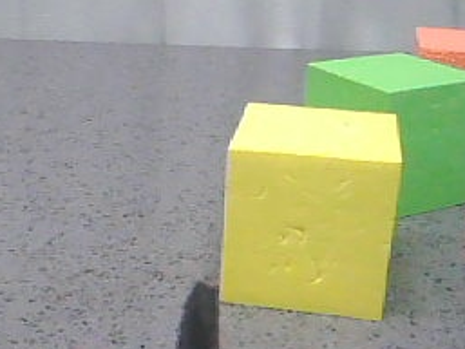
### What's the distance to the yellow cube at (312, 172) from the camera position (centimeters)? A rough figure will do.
Approx. 30 centimeters.

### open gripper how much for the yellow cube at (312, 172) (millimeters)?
Approx. 59 millimeters.

